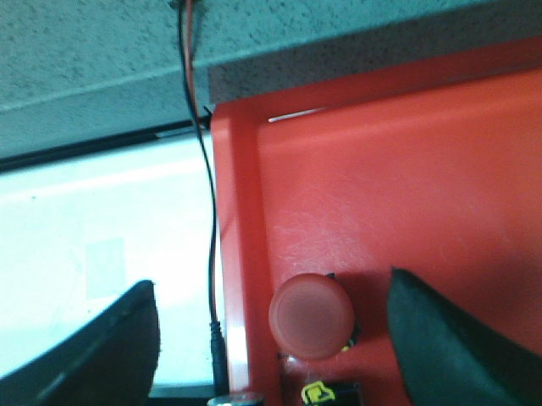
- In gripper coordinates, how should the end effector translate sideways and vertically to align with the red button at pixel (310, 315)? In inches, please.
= 0.6 to the right, 1.8 down
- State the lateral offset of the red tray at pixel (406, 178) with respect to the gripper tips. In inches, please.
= 3.3 to the right
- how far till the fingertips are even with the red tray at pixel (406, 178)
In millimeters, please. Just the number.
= 153
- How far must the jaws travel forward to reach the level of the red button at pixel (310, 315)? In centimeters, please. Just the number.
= 5.8
